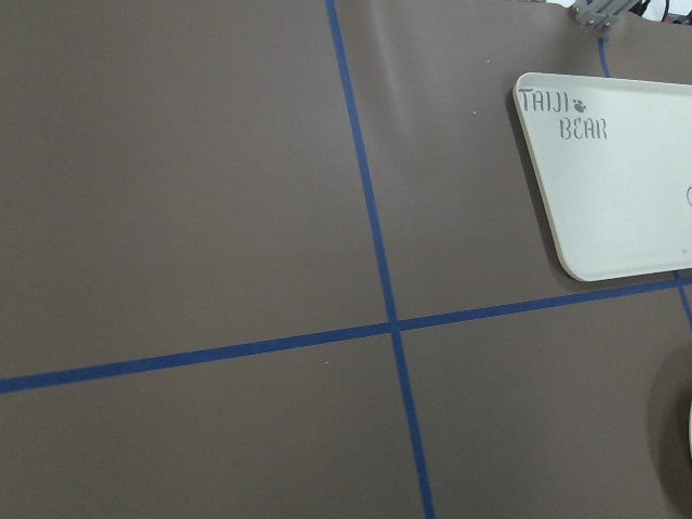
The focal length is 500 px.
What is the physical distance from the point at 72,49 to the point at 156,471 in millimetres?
363

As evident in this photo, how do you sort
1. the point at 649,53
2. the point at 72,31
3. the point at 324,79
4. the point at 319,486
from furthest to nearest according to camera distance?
the point at 649,53, the point at 324,79, the point at 72,31, the point at 319,486

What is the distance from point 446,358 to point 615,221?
0.302 m

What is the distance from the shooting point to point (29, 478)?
1.135 ft

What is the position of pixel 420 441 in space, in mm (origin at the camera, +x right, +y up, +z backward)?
(66, -161, -452)

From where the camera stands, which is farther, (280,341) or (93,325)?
(280,341)

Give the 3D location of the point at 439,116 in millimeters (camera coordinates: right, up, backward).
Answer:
(104, 164, -563)

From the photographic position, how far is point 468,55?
0.604 m

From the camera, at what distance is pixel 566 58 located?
0.665 metres

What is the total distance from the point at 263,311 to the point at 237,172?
0.131 m

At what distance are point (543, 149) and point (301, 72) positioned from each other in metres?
0.302

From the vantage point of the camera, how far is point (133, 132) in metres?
0.438

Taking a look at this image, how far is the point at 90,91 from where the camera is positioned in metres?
0.435

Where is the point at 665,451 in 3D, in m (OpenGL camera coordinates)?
(0.348, -0.206, -0.546)

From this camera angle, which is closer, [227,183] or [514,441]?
[227,183]

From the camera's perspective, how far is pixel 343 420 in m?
0.433

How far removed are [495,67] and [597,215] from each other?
0.715ft

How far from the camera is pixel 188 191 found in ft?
1.445

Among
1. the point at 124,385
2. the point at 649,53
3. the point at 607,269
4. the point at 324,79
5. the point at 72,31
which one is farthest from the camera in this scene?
the point at 649,53

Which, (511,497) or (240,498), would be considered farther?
(511,497)

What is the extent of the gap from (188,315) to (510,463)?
1.075ft

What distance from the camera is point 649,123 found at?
68.6 cm

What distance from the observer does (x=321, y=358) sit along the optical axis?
441mm
